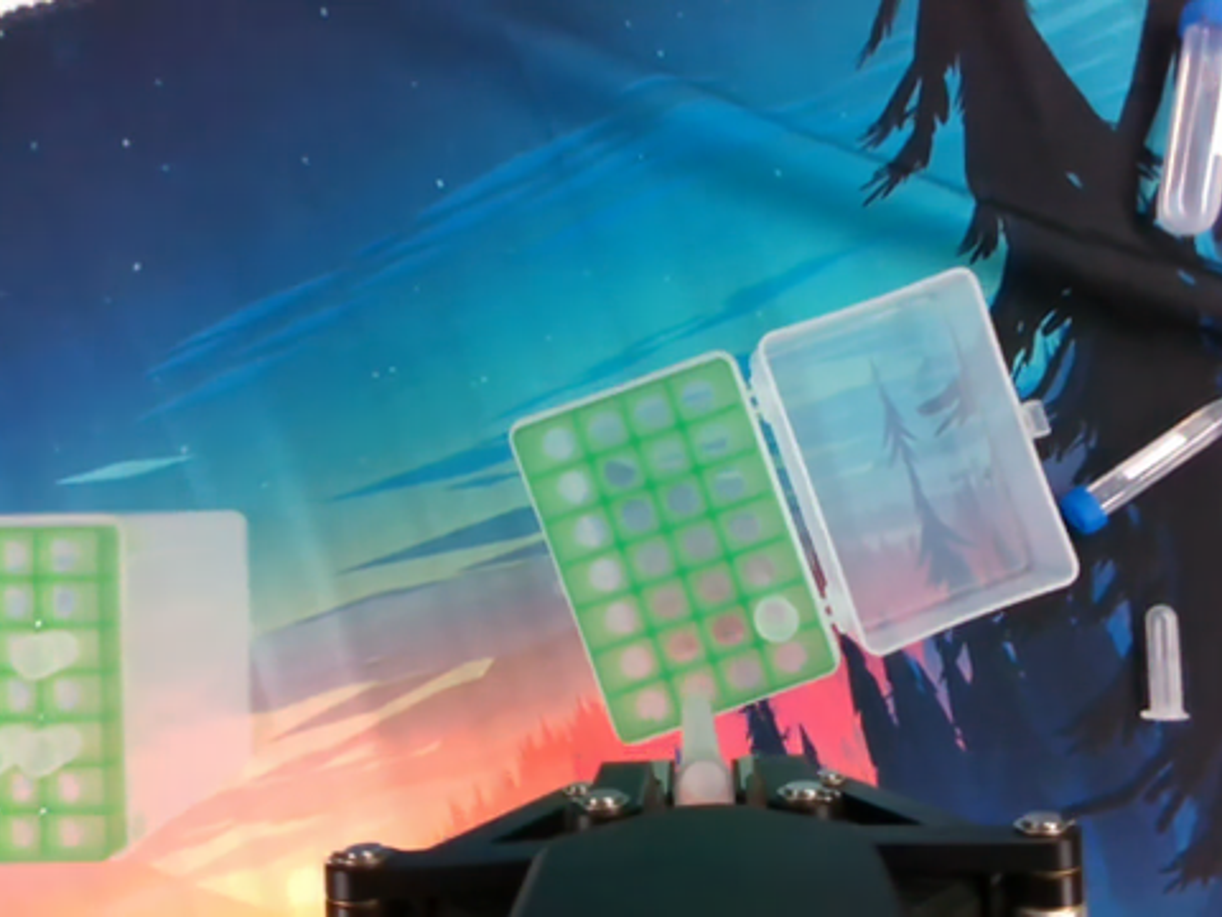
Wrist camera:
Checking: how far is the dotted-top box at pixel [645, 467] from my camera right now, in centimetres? approximately 41.3 centimetres
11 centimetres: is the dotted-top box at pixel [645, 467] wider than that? nope
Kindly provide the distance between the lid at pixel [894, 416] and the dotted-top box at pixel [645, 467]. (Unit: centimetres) approximately 17.5 centimetres
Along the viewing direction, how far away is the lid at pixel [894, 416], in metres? approximately 0.546 metres
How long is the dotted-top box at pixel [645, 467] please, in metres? approximately 0.121 metres
